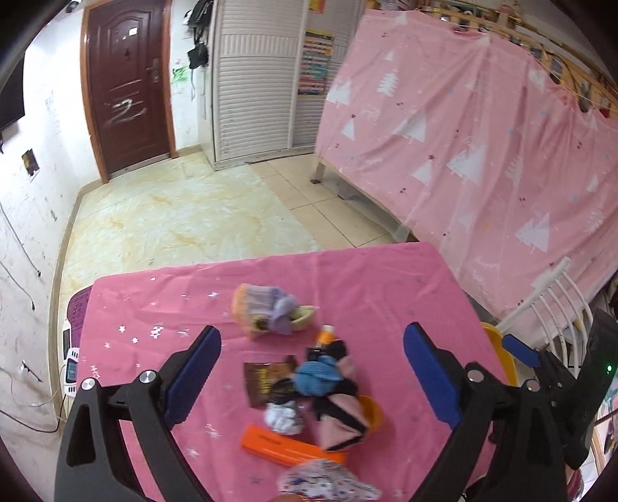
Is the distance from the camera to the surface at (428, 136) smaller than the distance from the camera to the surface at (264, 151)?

Yes

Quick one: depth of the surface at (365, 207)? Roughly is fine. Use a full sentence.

From the lens, the surface at (365, 207) is about 166 centimetres away.

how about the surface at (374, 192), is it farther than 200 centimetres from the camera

No

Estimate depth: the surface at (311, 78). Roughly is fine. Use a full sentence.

From the lens, the surface at (311, 78) is about 173 centimetres away.

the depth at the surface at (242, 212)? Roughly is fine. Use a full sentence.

Along the camera's viewing axis, the surface at (242, 212) is 156 centimetres out.

